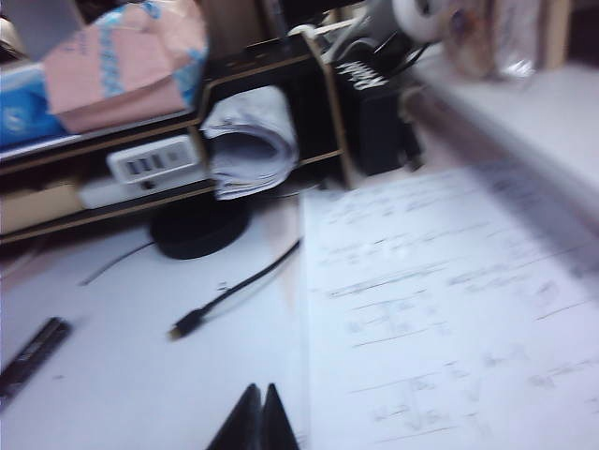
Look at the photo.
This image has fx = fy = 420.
Input: Is the camera more than 66 centimetres away from the marker at (28, 360)?
Output: no
Input: Is the camera more than 63 centimetres away from the spot at (185, 35)?
Output: no
Input: Is the camera more than 10 centimetres away from the spot at (458, 434)?
Output: yes
Input: Is the camera more than 20 centimetres away from the spot at (241, 116)?
Output: yes
Input: Is the camera more than 20 centimetres away from the spot at (129, 185)?
Output: yes
